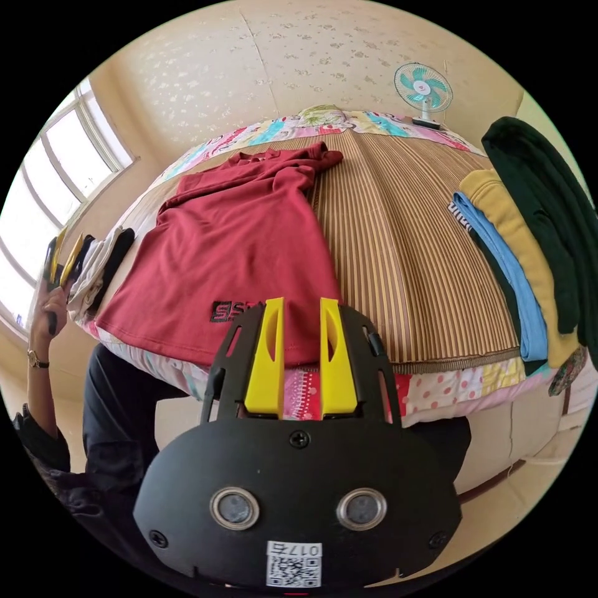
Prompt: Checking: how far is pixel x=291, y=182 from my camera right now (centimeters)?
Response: 31.5

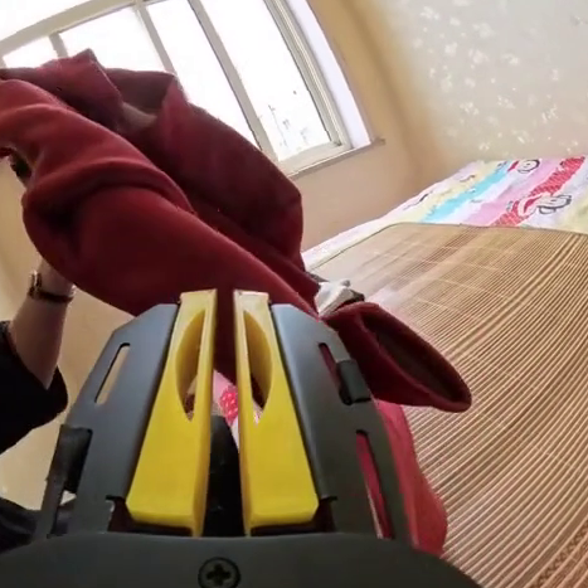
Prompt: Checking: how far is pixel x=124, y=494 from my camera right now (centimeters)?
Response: 5.5

